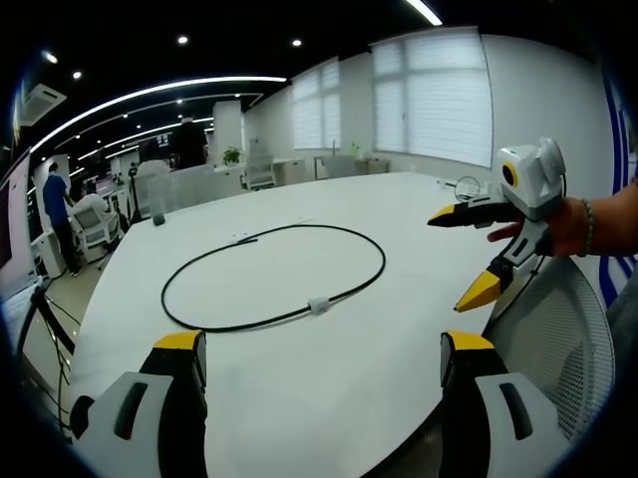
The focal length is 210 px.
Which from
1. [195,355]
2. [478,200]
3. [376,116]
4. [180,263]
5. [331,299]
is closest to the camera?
[195,355]

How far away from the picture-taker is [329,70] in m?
3.035

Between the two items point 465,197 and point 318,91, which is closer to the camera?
point 465,197

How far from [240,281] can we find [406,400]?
351 millimetres

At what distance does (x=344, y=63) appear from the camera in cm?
271.3

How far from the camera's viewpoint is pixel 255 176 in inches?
125.95

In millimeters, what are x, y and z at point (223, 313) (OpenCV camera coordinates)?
(-164, 120, 309)

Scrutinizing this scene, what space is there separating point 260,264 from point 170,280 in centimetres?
21.9

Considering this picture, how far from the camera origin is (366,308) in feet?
1.059

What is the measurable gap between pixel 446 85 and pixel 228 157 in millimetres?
3552

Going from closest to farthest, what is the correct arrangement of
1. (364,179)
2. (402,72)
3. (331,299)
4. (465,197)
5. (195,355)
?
(195,355) < (331,299) < (465,197) < (364,179) < (402,72)

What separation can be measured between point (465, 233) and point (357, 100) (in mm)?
3166

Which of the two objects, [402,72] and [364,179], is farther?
[402,72]

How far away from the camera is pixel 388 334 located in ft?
0.884

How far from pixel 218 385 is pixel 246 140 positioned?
7.728 meters

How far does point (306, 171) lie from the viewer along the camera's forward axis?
3.948 meters

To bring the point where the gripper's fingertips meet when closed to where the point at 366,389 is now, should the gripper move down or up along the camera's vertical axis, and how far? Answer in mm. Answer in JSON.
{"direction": "down", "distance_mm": 111}

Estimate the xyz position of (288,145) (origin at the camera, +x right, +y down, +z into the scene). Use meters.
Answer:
(-0.844, -2.356, 4.818)

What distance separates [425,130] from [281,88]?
431.4 cm

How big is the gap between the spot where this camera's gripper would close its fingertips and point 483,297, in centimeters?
15.1

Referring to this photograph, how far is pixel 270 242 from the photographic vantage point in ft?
1.814

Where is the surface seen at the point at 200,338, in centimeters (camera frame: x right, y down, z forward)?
(-6.6, 5.3, 9.2)

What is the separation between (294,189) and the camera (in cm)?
116.6

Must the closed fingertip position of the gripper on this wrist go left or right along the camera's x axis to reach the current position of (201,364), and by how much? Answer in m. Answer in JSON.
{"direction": "left", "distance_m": 0.064}

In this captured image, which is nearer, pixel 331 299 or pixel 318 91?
pixel 331 299

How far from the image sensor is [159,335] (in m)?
0.242

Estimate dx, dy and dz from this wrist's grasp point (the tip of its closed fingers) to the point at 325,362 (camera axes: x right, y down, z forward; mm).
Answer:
(0, 94, 117)
